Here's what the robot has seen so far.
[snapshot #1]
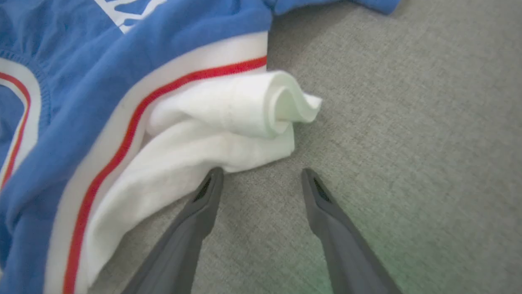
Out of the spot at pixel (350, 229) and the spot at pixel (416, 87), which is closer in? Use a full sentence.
Between the spot at pixel (350, 229) and the spot at pixel (416, 87), the lens is nearest to the spot at pixel (350, 229).
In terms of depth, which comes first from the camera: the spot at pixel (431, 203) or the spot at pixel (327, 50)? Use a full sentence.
Looking at the spot at pixel (431, 203) and the spot at pixel (327, 50), the camera sits closer to the spot at pixel (431, 203).
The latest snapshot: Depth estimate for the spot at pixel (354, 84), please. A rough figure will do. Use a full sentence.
From the lens, the spot at pixel (354, 84) is about 120 mm away.
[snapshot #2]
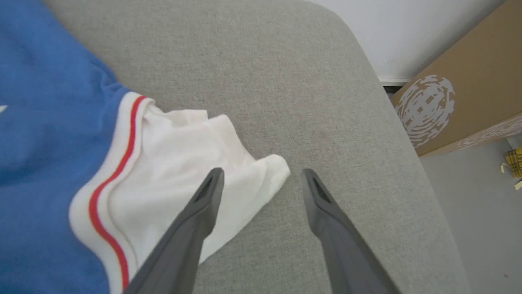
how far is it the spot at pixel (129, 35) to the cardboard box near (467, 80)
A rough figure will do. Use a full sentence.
In the real scene, the spot at pixel (129, 35) and the cardboard box near (467, 80) are separated by 644 mm, point to point.
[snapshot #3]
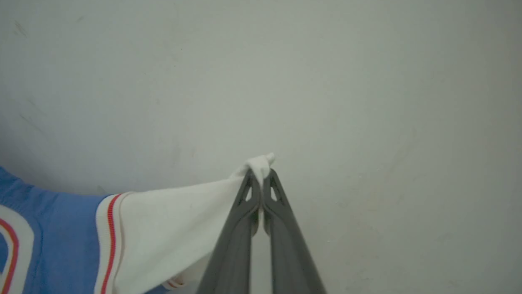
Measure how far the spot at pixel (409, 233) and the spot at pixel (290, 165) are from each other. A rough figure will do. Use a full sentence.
From the spot at pixel (409, 233) to the spot at pixel (290, 165) it is 159 mm.
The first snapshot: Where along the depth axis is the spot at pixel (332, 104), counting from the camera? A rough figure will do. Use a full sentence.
The spot at pixel (332, 104) is at a depth of 116 mm.
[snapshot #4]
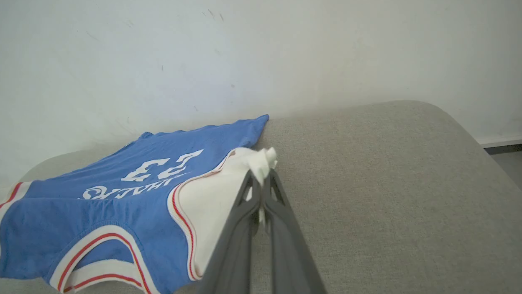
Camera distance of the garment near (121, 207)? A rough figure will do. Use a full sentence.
The photo places the garment near (121, 207) at a depth of 242 mm.
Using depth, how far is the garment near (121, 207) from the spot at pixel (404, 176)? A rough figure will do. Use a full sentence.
Measured point to point, the garment near (121, 207) and the spot at pixel (404, 176) are 378 mm apart.
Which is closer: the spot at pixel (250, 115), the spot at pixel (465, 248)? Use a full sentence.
Out of the spot at pixel (250, 115) and the spot at pixel (465, 248), closest to the camera is the spot at pixel (465, 248).
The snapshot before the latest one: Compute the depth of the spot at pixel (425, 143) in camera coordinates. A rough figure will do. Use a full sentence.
From the look of it, the spot at pixel (425, 143) is 187 mm from the camera.
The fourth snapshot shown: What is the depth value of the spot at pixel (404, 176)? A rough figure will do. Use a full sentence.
The spot at pixel (404, 176) has a depth from the camera of 293 mm.
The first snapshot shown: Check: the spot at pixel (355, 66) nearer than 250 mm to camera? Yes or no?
Yes.
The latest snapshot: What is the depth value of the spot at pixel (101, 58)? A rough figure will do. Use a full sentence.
The camera sees the spot at pixel (101, 58) at a depth of 474 mm.
